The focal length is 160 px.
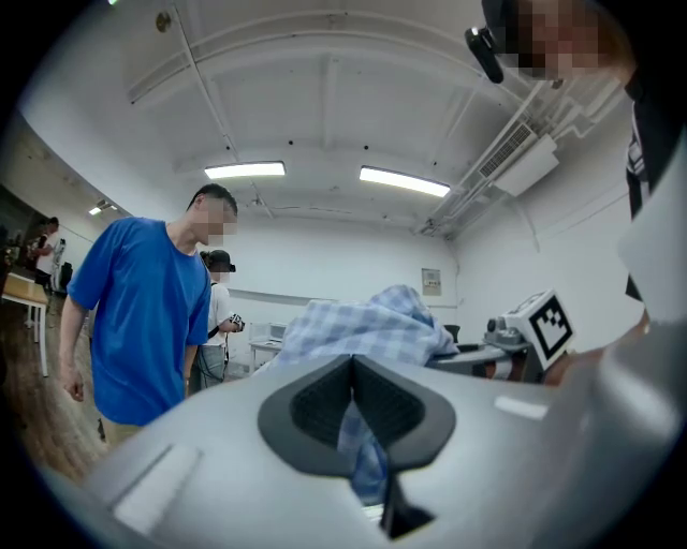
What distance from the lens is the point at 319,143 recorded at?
1.828m

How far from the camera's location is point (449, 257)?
3.117 meters

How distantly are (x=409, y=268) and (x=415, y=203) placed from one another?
1.251 metres

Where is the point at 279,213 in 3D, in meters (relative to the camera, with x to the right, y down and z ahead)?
(-1.323, -1.217, 3.017)

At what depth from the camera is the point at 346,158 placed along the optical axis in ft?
6.689

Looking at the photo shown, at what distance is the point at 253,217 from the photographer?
3027 mm

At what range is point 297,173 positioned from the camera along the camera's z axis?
231.1cm

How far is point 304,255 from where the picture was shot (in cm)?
291.7

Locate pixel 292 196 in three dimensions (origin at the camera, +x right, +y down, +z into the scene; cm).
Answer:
(-100.1, -147.1, 281.4)

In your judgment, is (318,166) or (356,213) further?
(356,213)

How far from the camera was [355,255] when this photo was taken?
2981 millimetres

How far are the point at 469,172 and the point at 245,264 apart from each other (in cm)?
383.4

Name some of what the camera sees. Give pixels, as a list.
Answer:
- fabric [365, 328]

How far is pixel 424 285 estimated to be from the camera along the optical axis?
2940 mm

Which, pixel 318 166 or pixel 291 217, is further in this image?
pixel 291 217

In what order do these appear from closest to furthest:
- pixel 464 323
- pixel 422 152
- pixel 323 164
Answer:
1. pixel 422 152
2. pixel 323 164
3. pixel 464 323

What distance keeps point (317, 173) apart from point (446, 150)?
194.3cm

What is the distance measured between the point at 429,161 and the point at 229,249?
3.802m
